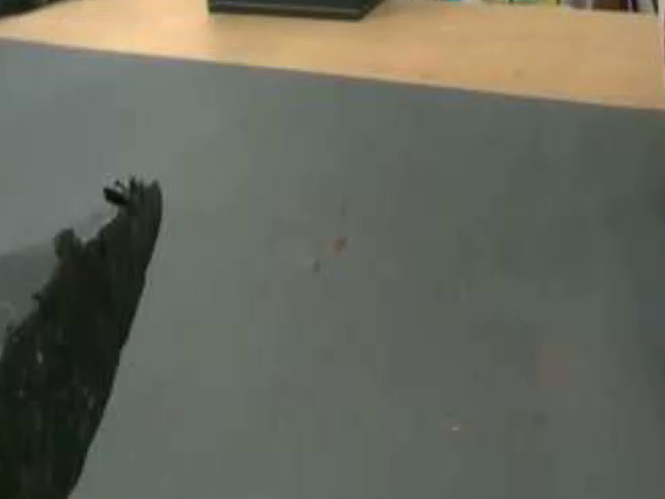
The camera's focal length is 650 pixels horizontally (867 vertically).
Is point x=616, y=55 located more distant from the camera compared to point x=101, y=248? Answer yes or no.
Yes.
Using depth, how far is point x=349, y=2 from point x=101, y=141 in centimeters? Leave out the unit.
32.8
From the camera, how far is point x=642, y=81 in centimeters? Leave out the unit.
55.0
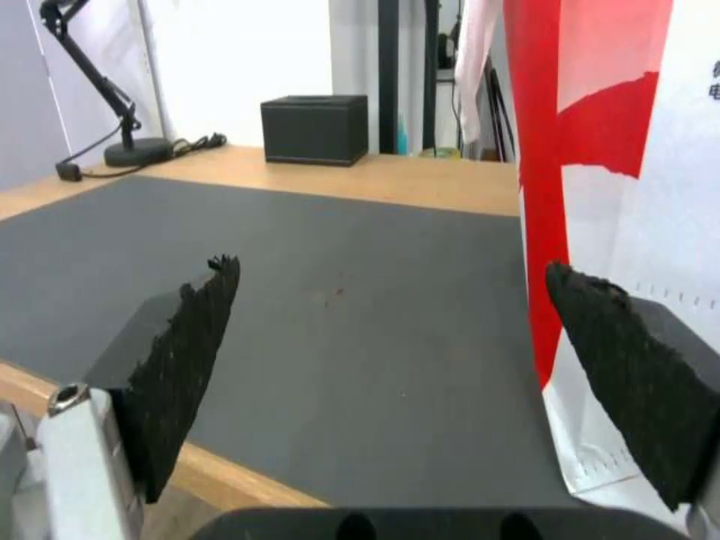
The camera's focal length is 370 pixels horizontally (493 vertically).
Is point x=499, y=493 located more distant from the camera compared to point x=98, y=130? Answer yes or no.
No.
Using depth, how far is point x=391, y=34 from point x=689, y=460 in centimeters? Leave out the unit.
92.7
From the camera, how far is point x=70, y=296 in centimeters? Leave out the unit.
40.3
